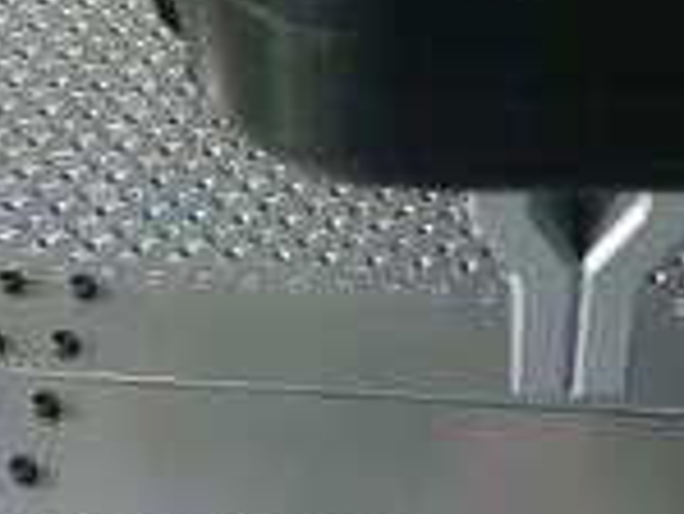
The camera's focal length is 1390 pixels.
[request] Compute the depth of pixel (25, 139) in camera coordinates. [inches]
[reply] 25.7 inches.
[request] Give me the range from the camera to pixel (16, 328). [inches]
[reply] 22.7 inches.
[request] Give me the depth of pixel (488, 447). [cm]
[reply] 52.5 centimeters.
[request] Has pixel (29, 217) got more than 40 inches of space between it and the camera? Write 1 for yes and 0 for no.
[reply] 0
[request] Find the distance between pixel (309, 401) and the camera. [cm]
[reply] 54.4 centimeters.
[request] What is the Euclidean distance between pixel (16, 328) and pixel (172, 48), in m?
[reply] 0.182 meters.
